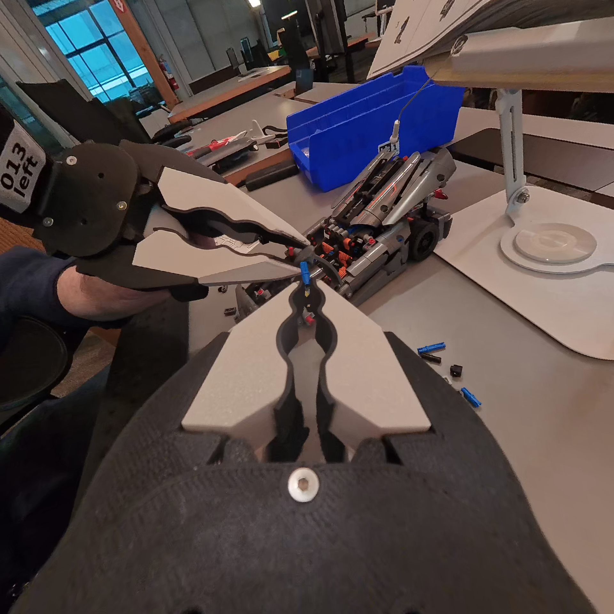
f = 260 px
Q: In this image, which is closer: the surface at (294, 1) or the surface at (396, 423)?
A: the surface at (396, 423)
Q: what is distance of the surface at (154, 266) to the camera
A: 15.5 centimetres
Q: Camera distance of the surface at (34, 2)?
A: 381.8 centimetres
